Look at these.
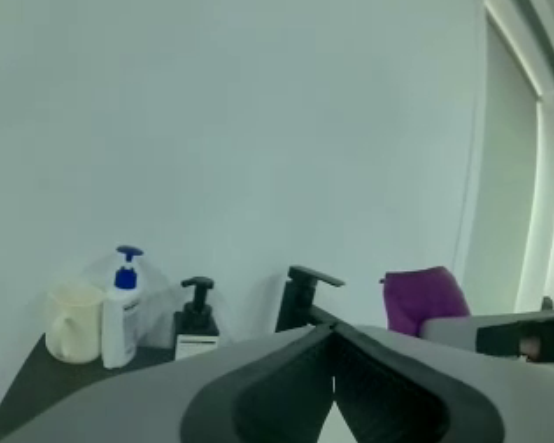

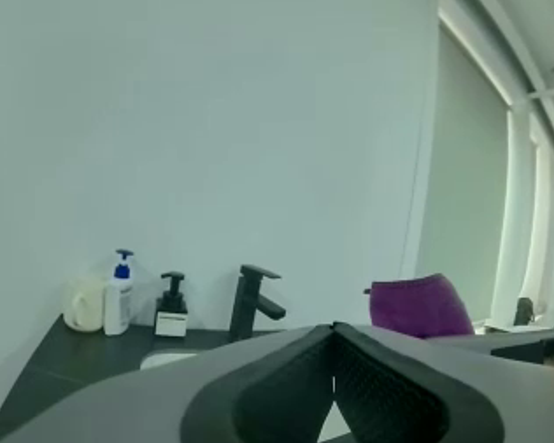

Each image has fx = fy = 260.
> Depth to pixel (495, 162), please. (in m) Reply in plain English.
The depth at pixel (495, 162) is 1.753 m.
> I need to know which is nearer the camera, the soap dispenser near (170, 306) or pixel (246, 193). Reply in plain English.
Comparing how far the soap dispenser near (170, 306) and pixel (246, 193) are from the camera, the nearer is the soap dispenser near (170, 306).
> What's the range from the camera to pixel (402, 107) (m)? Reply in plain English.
Looking through the camera, pixel (402, 107) is about 0.931 m away.
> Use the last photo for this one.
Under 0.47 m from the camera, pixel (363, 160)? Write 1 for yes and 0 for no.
0
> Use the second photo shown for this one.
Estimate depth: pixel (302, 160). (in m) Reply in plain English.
Pixel (302, 160) is at a depth of 0.760 m.
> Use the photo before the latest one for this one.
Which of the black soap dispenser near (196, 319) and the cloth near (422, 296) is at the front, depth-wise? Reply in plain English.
Of the black soap dispenser near (196, 319) and the cloth near (422, 296), the camera is closer to the cloth.
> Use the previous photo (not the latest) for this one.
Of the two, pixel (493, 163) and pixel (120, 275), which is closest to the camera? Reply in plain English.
Of pixel (120, 275) and pixel (493, 163), the one nearer the lens is pixel (120, 275).
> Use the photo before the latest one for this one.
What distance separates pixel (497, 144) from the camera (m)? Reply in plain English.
The range from the camera to pixel (497, 144) is 1.207 m.
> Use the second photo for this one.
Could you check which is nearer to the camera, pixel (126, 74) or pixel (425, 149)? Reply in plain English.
Weighing pixel (126, 74) against pixel (425, 149) for camera distance, the nearer is pixel (126, 74).
